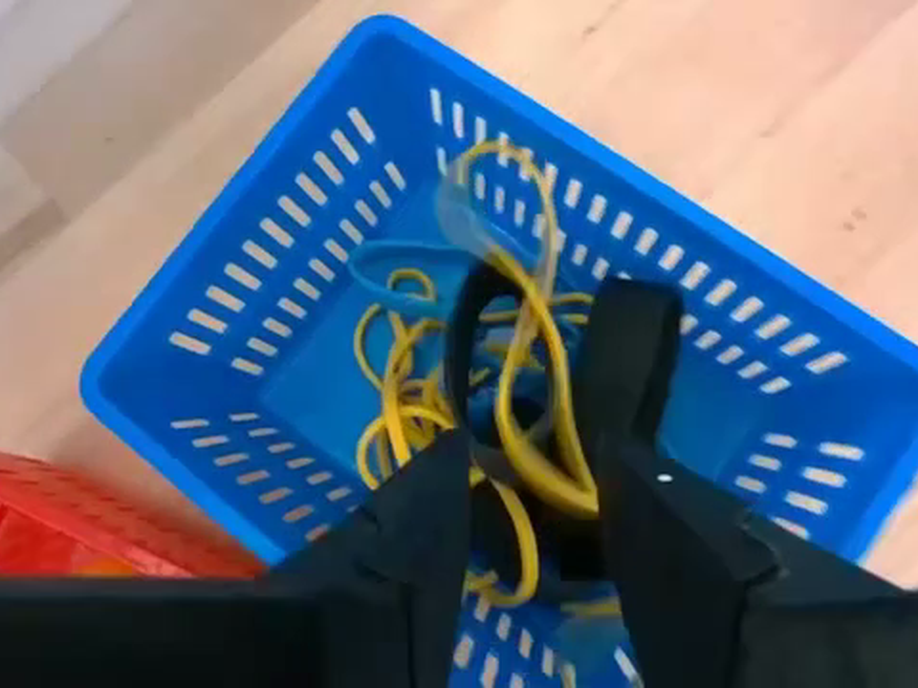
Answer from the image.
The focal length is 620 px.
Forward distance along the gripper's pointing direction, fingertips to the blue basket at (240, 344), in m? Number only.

0.063

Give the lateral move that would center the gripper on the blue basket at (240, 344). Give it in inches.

left 2.9

